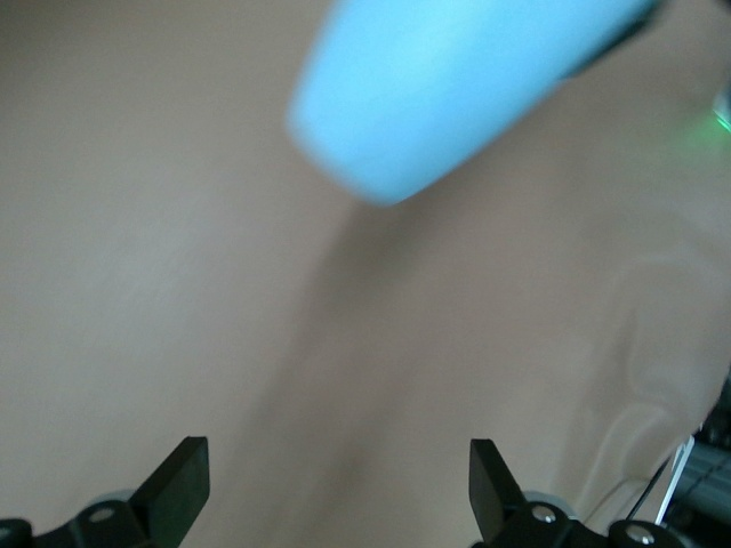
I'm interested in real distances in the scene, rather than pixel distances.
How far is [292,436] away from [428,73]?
0.451m

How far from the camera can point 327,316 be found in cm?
55.1

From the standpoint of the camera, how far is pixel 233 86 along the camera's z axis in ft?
1.717

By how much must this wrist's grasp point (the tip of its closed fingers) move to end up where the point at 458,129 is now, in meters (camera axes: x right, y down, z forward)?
(0.056, -0.139, 0.063)

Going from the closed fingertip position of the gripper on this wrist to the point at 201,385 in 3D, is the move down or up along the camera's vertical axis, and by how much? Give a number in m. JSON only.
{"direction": "down", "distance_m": 0.059}

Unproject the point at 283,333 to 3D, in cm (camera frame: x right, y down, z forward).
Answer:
(-10.3, 6.6, 53.4)

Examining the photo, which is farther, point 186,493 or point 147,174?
point 147,174

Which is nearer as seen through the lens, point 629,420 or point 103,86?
point 103,86

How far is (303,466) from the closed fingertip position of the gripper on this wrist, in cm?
41.4

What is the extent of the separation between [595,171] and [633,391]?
352 millimetres

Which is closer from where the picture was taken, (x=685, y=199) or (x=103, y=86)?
(x=103, y=86)

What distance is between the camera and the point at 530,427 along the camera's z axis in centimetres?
63.7

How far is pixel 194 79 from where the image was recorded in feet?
1.674

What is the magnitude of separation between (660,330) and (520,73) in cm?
67.6

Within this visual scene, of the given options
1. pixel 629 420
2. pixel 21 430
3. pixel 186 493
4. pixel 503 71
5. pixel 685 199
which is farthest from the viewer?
pixel 685 199

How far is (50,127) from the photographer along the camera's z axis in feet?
1.527

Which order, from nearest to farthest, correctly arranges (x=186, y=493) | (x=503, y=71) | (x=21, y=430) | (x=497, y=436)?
(x=186, y=493), (x=503, y=71), (x=21, y=430), (x=497, y=436)

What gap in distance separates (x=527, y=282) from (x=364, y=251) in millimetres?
250

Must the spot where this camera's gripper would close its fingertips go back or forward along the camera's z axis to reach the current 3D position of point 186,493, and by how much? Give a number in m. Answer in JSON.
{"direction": "back", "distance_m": 0.031}

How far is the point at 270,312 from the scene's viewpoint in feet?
1.738

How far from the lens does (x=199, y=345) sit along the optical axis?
0.505 meters

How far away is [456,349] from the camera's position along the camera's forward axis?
0.604m

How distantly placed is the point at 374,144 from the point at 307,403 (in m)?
0.388

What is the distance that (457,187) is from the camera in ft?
2.005

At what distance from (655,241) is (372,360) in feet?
1.694

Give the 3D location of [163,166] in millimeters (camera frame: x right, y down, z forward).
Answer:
(-232, -128, 498)

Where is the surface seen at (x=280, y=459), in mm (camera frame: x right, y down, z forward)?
(-106, 217, 529)
